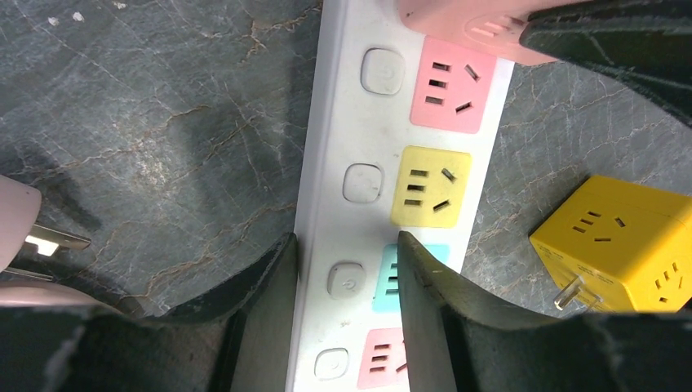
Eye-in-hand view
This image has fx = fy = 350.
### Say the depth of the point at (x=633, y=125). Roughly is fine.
0.22 m

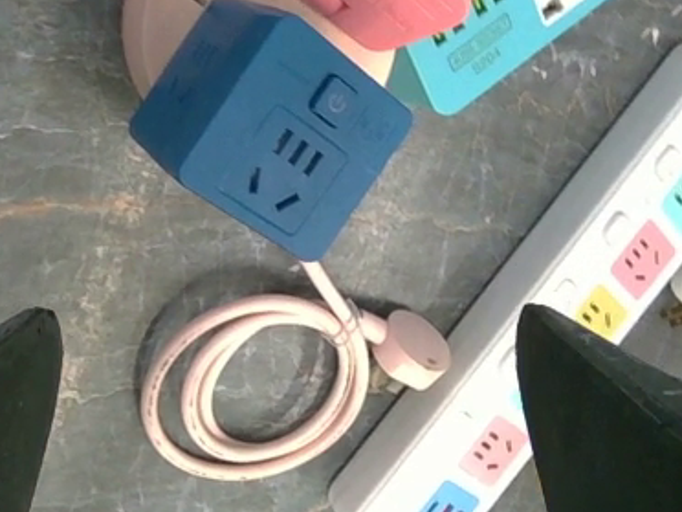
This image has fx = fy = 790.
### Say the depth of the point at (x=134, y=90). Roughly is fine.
0.30 m

